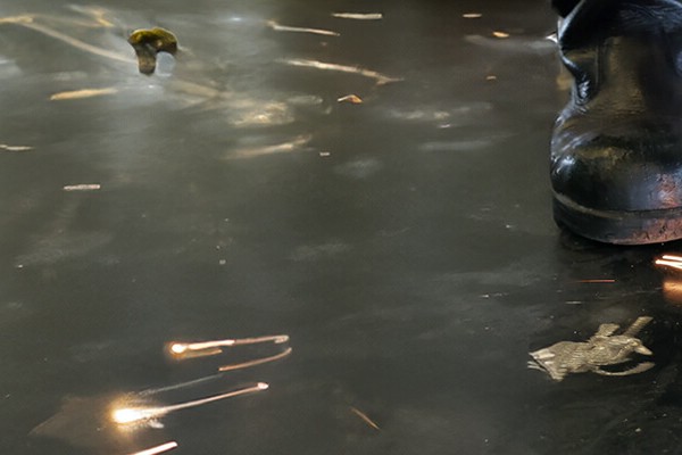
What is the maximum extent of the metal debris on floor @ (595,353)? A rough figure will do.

8 centimetres

